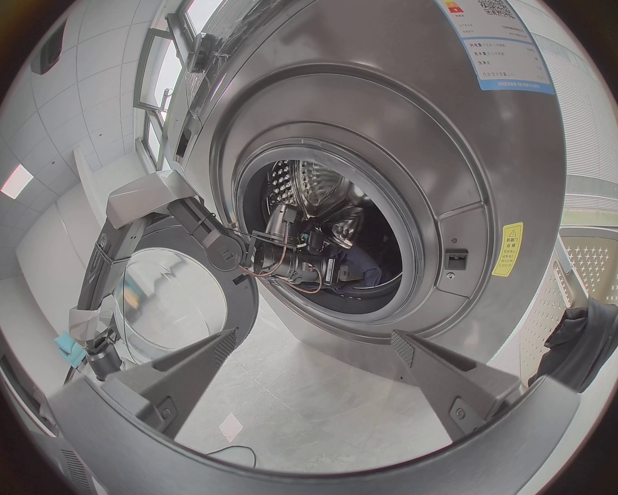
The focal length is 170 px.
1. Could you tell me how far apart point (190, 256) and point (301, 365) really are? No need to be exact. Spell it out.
Fifty-three centimetres
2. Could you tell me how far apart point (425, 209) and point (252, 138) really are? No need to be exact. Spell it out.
Twenty-one centimetres
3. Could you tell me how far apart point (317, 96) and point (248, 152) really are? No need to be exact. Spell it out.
Thirteen centimetres
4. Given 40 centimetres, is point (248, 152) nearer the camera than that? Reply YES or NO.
YES
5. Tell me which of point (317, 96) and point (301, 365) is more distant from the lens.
Point (301, 365)
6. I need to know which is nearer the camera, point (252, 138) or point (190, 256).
Point (252, 138)
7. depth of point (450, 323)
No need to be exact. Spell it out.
Sixteen centimetres
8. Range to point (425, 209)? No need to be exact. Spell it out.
Twelve centimetres
